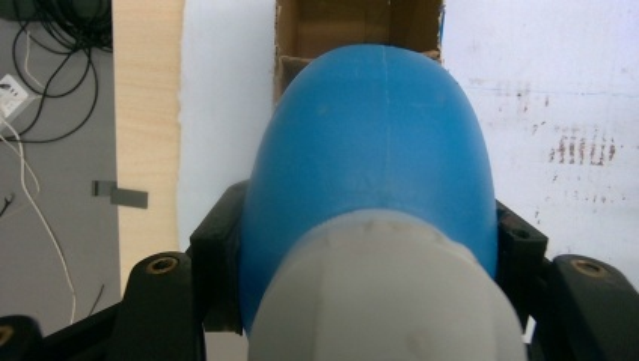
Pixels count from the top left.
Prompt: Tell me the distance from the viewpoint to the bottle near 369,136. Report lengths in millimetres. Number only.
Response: 75

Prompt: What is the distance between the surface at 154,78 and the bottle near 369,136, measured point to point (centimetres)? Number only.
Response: 37.7

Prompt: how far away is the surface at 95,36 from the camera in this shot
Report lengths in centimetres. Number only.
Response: 96.0

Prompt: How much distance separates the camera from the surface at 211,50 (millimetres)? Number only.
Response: 359

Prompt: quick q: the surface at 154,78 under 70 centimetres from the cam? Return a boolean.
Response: True

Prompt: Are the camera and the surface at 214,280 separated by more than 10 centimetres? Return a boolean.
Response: False

